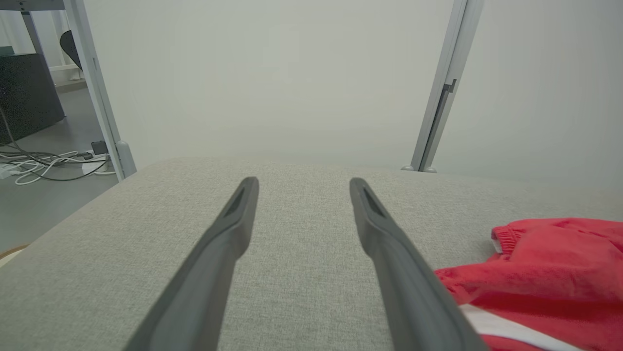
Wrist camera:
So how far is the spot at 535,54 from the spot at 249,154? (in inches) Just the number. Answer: 33.3
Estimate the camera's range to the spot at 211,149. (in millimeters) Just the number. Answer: 817
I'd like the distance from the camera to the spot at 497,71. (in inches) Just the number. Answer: 24.2
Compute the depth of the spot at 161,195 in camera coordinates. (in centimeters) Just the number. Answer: 35.2
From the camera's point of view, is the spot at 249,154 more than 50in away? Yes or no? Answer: no
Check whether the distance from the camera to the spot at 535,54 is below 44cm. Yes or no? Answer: no
